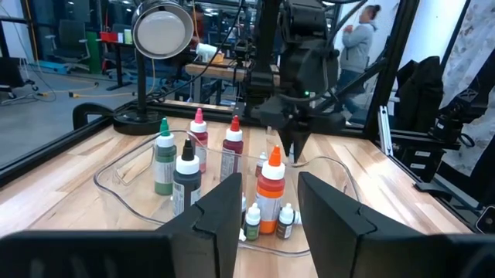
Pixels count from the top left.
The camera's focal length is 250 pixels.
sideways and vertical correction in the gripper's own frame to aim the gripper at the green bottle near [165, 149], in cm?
13.4 centimetres to the left and 8.0 centimetres down

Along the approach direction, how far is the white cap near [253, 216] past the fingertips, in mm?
About 168 millimetres

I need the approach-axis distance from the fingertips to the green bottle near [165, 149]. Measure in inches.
About 9.6 inches

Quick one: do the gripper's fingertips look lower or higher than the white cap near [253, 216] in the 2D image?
Higher

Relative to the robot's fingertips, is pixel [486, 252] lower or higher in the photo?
Lower

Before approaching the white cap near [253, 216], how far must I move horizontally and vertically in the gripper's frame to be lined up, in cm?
0.6 centimetres to the left and 14.2 centimetres down

